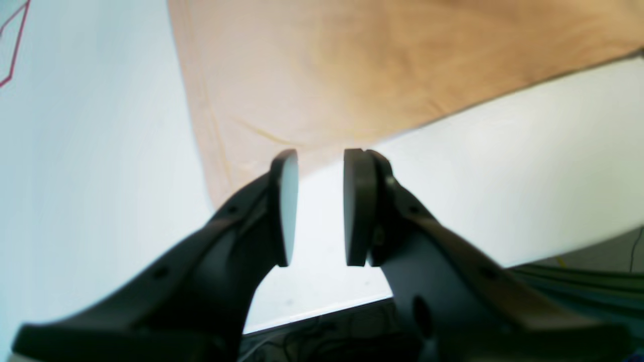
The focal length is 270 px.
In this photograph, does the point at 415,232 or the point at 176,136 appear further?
the point at 176,136

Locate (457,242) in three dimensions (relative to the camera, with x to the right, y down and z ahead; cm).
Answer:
(3.3, 1.5, 6.9)

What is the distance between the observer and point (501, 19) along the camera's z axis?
216 mm

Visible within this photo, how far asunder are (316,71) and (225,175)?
4.82 inches

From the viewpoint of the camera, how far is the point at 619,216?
6.84 inches

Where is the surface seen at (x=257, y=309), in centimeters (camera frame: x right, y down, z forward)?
(-5.3, 9.6, 20.8)

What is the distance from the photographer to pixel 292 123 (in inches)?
9.34

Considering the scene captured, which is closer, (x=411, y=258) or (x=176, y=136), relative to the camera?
(x=411, y=258)

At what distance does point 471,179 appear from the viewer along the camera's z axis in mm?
197

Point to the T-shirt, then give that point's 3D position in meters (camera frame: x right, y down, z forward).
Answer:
(353,65), at (0.023, -0.103, 0.237)

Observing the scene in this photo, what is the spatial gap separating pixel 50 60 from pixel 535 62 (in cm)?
51.2

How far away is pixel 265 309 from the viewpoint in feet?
0.678

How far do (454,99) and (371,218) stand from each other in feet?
0.547

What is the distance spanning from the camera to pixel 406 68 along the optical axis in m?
0.225

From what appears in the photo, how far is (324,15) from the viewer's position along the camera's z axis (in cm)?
25.7

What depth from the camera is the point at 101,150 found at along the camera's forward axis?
10.98 inches

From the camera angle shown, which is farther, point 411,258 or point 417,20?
point 417,20

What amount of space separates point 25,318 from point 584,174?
0.487 meters
